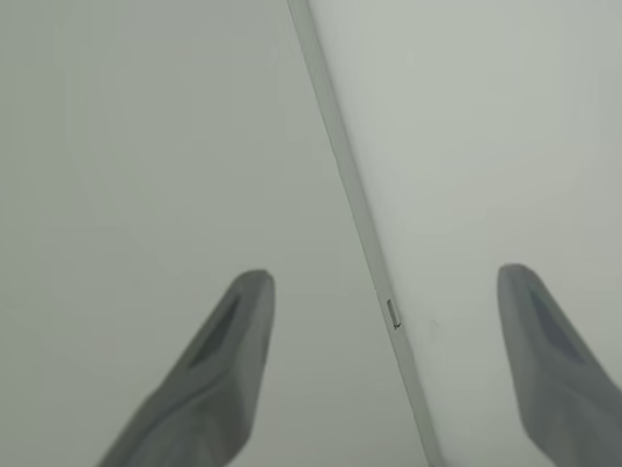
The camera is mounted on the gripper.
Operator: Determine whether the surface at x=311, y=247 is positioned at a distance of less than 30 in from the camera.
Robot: Yes
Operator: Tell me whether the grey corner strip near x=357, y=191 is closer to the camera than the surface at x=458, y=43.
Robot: No
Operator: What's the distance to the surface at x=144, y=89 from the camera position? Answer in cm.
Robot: 46.6 cm
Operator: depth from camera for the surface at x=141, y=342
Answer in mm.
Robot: 439 mm
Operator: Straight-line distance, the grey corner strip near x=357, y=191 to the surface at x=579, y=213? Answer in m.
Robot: 0.233 m
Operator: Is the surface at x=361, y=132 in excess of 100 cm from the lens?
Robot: No
